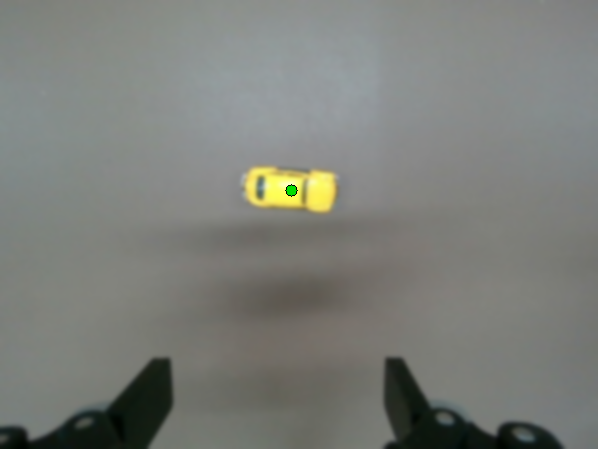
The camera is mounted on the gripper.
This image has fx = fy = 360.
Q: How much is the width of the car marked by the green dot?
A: 1.7 inches
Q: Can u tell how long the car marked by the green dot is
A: 4.3 inches
